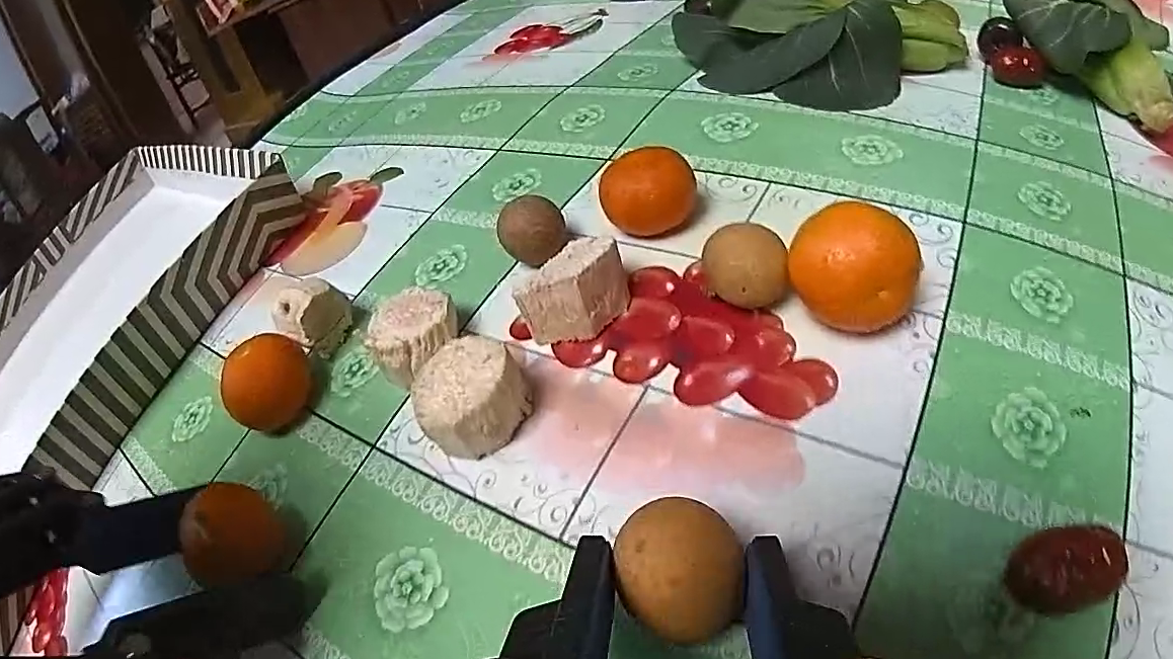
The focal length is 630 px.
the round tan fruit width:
1 inch
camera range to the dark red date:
4 inches
